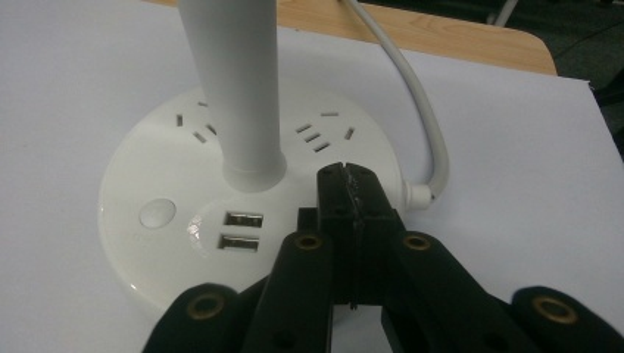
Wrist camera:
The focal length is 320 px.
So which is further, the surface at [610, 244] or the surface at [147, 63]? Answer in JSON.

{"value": "surface at [147, 63]"}

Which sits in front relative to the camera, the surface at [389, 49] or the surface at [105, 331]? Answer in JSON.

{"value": "surface at [105, 331]"}

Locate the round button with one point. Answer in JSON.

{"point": [158, 214]}

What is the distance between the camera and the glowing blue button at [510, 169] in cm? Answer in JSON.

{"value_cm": null}

